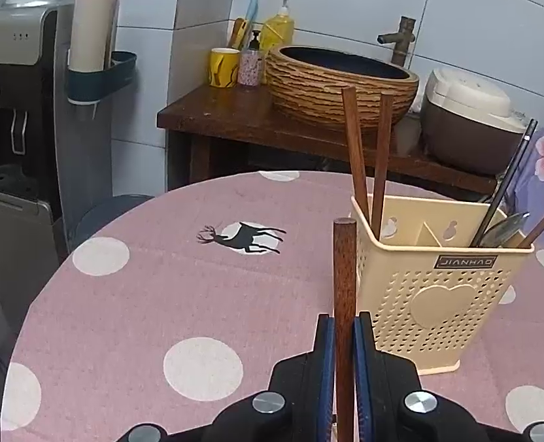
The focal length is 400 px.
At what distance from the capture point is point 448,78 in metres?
0.774

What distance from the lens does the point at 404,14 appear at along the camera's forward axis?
1068 mm

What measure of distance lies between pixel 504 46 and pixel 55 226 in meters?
1.375

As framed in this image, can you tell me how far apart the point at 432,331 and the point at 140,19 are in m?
0.906

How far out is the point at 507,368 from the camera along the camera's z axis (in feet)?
1.155

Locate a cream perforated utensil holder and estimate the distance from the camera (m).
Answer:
(441, 293), 0.281 m

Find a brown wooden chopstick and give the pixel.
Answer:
(343, 268)

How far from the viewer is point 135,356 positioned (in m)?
0.336

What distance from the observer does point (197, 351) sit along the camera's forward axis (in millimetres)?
352

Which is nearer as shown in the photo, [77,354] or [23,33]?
[77,354]

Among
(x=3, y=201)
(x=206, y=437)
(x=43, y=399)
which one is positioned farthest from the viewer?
(x=3, y=201)

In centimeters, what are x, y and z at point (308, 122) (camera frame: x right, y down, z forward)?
(8.2, -22.8, 91.0)

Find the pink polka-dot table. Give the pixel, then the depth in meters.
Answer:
(159, 293), 0.407 meters

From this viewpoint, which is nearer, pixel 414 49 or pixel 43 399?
pixel 43 399

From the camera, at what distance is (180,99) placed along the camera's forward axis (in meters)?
0.980

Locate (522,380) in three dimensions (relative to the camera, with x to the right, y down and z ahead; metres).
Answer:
(0.255, 0.171, 0.336)

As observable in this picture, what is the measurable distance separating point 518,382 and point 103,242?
0.499 metres

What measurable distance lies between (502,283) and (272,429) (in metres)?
0.286

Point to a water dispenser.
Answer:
(9,110)

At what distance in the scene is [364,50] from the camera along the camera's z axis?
1153mm

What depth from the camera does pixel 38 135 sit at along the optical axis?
2.394 ft
